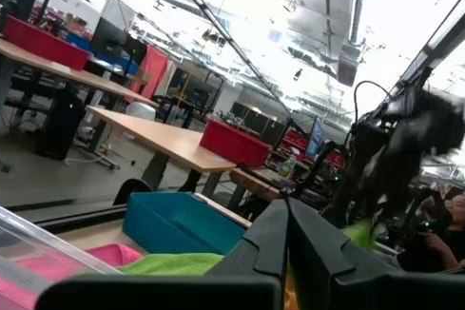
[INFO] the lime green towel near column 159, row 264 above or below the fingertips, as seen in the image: Below.
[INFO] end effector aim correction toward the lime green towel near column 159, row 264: Left by 14.9 cm and down by 21.6 cm.
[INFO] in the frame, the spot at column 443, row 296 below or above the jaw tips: Below.
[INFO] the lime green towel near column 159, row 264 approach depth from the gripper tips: 24.5 cm.
